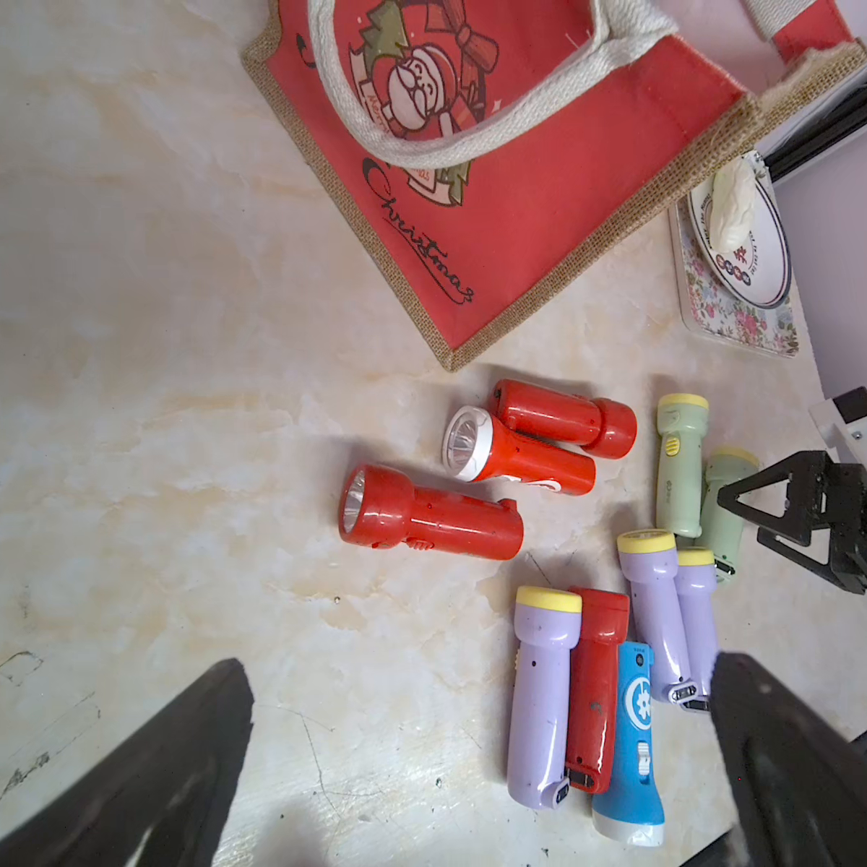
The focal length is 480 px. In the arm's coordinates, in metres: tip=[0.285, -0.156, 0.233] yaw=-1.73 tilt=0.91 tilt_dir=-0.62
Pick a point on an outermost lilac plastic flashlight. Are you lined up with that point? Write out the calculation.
Outermost lilac plastic flashlight: pixel (545, 609)
Spot straight below the gripper: (288, 619)
Error right in the image ≈ 0.158 m
Error up in the image ≈ 0.002 m
Image right, in the arm's axes = (cos(yaw), sin(yaw)) = (cos(-1.73), sin(-1.73)) = (-0.159, -0.987)
Image up, in the arm's axes = (-sin(yaw), cos(yaw)) = (0.987, -0.159)
Move = error right * image right + error up * image up = 0.158 * (-0.159, -0.987) + 0.002 * (0.987, -0.159) = (-0.023, -0.156) m
Goal = tip + move = (0.285, -0.156) + (-0.023, -0.156) = (0.262, -0.312) m
Distance to move = sqrt((-0.023)^2 + (-0.156)^2) = 0.158 m
Lined up (within 0.02 m)? 0.158 >= 0.02, so no
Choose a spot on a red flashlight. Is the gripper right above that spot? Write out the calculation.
Red flashlight: pixel (391, 513)
Spot straight below the gripper: (288, 619)
Error right in the image ≈ 0.044 m
Error up in the image ≈ 0.054 m
Image right, in the arm's axes = (cos(yaw), sin(yaw)) = (cos(-1.73), sin(-1.73)) = (-0.159, -0.987)
Image up, in the arm's axes = (-sin(yaw), cos(yaw)) = (0.987, -0.159)
Move = error right * image right + error up * image up = 0.044 * (-0.159, -0.987) + 0.054 * (0.987, -0.159) = (0.046, -0.052) m
Goal = tip + move = (0.285, -0.156) + (0.046, -0.052) = (0.331, -0.208) m
Distance to move = sqrt(0.046^2 + (-0.052)^2) = 0.069 m
Lined up (within 0.02 m)? 0.069 >= 0.02, so no
